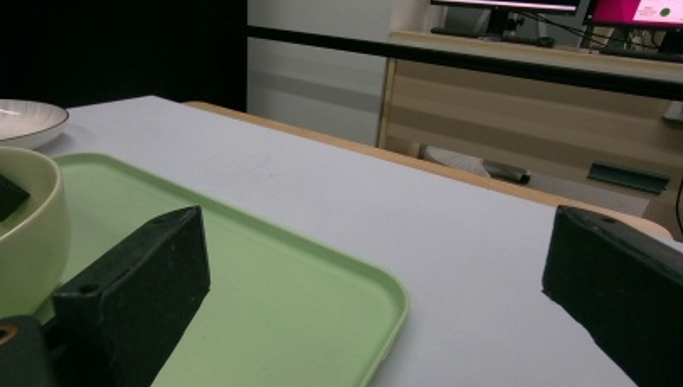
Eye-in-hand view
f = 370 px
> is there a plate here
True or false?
true
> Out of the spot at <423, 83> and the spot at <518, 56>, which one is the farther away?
spot at <423, 83>
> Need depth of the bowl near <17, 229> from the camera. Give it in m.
0.149
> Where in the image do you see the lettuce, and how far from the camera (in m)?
no lettuce visible
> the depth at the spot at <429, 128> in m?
1.435
